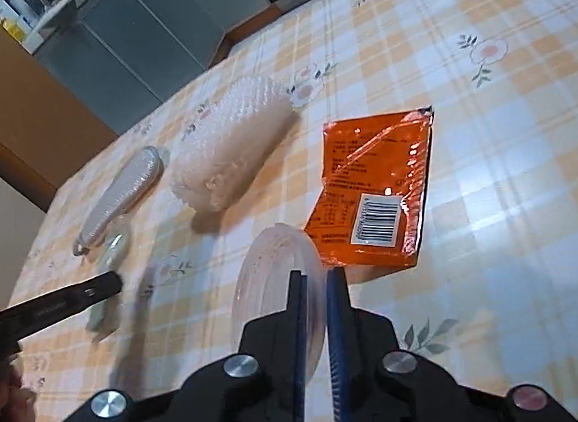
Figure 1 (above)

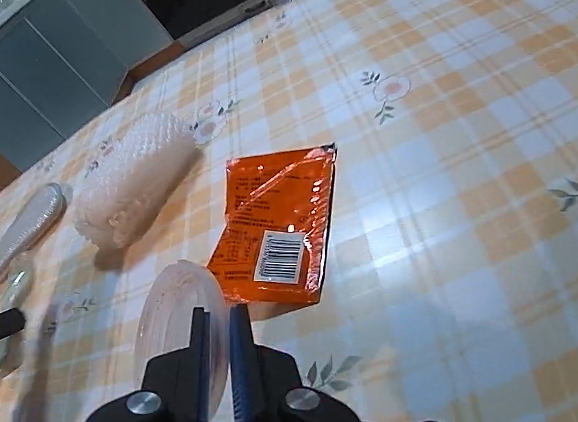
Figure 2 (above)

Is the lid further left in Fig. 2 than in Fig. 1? Yes.
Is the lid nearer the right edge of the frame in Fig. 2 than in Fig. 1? No.
